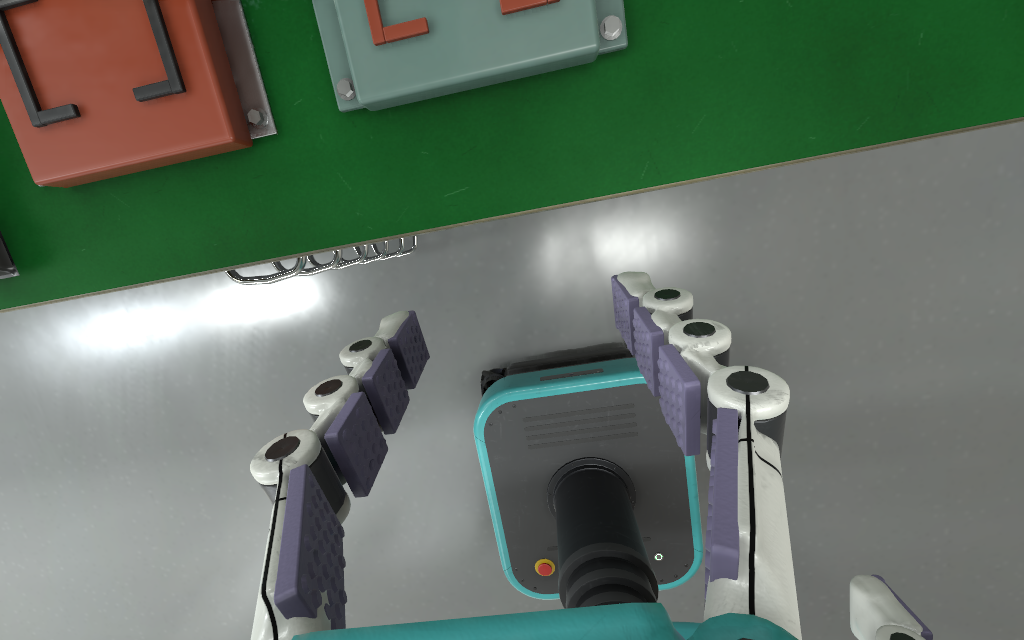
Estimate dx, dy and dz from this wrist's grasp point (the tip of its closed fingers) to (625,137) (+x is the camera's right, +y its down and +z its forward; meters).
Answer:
(0.077, -0.131, 0.130)

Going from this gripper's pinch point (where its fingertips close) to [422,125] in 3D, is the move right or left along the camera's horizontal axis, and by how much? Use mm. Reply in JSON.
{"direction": "left", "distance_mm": 64}

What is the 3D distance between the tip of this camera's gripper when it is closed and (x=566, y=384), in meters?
0.737

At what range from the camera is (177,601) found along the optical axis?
1.382 metres

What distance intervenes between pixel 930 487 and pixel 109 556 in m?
2.518

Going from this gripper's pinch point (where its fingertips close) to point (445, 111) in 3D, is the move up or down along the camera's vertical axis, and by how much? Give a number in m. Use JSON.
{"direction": "up", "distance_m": 0.151}

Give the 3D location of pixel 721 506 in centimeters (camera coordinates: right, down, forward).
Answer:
(3.2, 2.9, 6.2)

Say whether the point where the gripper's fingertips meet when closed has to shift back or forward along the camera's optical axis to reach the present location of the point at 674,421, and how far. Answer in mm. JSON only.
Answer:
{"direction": "back", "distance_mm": 48}

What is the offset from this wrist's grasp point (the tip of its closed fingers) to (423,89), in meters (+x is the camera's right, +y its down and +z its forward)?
(-0.059, -0.155, 0.114)

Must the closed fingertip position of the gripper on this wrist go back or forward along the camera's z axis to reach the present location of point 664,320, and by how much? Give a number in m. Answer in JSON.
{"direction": "back", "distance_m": 0.034}

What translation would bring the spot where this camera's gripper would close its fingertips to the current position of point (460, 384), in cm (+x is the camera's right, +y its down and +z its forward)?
(-14.5, 17.4, 98.5)

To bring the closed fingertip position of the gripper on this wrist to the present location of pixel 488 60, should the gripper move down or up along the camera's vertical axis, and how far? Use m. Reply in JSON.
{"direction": "up", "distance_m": 0.168}

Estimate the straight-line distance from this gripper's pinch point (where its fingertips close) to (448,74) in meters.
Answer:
0.199

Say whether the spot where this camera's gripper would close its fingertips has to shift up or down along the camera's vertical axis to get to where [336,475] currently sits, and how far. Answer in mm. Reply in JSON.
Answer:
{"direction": "down", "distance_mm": 34}

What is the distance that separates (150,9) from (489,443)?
0.819 meters

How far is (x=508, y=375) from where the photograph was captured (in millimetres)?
975

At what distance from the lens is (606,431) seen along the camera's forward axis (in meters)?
0.877

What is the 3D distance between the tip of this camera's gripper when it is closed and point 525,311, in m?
0.928

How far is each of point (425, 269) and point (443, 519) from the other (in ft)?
2.485

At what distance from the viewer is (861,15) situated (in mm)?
254
